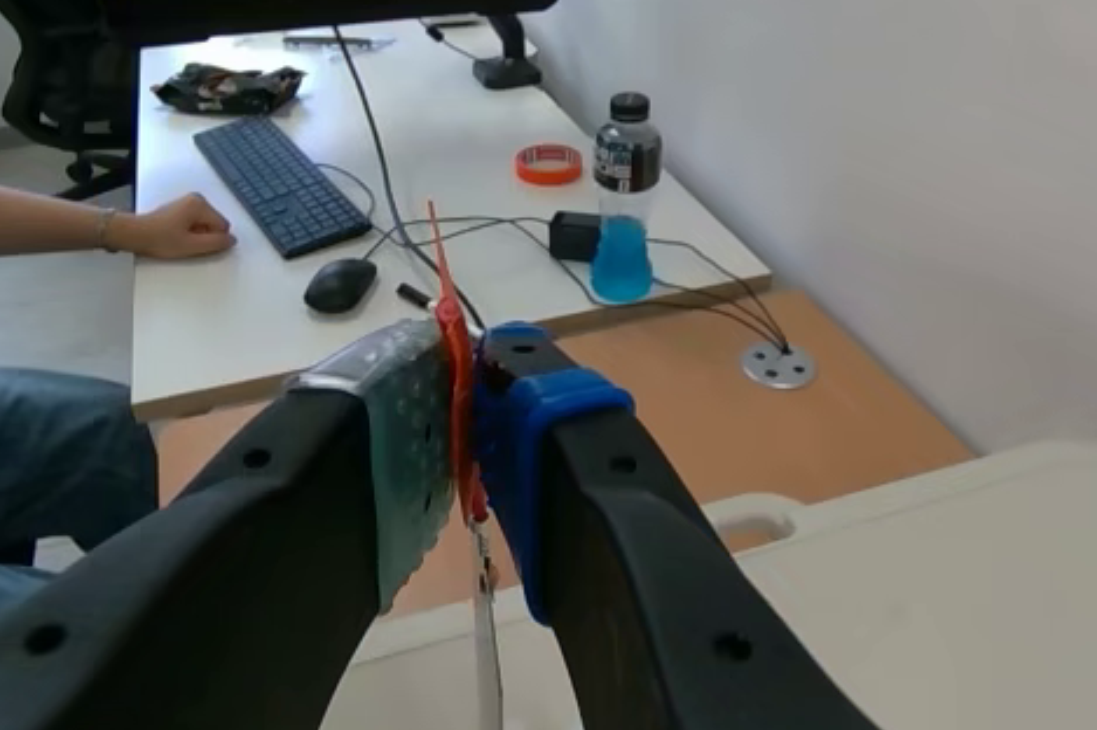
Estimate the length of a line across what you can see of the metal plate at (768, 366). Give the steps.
Physical size ≈ 7.3 cm
Opposite edges: (741, 360), (815, 374)
Size in the image = √((815 − 741)² + (374 − 360)²) = 75 px
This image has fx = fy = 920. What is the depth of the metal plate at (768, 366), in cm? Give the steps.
Depth = focal length × physical size / size in the image = 920 × 7.3 / 75 = 89.5 cm
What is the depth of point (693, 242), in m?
1.10
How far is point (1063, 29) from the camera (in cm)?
65.4
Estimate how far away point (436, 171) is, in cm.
125.0
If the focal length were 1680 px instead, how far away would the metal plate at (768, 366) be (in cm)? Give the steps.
Depth = focal length × physical size / size in the image = 1680 × 7.3 / 75 = 163.5 cm
